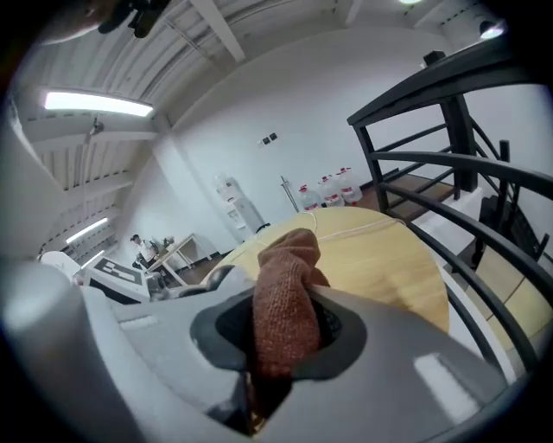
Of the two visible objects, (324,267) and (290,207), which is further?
(290,207)

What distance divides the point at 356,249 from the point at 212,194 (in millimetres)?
2211

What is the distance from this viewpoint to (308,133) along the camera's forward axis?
158.3cm

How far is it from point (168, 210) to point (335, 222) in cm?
306.8

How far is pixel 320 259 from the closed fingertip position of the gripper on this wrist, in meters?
0.17

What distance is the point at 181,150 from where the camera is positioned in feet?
5.55

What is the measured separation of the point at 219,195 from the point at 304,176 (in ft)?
4.13

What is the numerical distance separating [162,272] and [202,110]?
3449 mm

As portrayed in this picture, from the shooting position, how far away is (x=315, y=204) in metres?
1.80

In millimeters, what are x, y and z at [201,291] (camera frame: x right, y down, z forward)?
(-112, 105, 160)

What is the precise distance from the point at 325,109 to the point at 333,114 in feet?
0.45

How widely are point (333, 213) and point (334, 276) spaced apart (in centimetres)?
21.9

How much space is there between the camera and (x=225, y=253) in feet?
7.51

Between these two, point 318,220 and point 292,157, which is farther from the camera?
point 292,157

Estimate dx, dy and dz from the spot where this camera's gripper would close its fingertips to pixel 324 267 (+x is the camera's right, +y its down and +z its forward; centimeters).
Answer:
(8.8, 3.5, 11.4)

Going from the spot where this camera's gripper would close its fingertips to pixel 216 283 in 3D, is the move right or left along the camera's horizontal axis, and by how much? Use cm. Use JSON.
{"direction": "left", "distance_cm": 7.2}

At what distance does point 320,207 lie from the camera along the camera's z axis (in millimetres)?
1830

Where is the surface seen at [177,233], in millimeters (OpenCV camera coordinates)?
(-2213, 315, 2431)

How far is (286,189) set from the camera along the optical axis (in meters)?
1.90

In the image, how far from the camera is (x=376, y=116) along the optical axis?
1.163 ft

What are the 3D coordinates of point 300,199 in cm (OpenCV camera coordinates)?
(30.4, -28.0, 188.1)

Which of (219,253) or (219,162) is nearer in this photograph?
(219,162)

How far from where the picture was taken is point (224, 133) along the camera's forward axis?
1636 millimetres

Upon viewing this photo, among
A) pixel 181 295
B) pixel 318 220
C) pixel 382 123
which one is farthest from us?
pixel 382 123

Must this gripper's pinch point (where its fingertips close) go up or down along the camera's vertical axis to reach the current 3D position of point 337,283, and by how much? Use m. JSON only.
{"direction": "down", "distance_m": 0.046}

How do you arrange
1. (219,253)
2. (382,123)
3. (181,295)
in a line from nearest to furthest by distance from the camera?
(181,295)
(382,123)
(219,253)

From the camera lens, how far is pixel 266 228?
21.24 inches
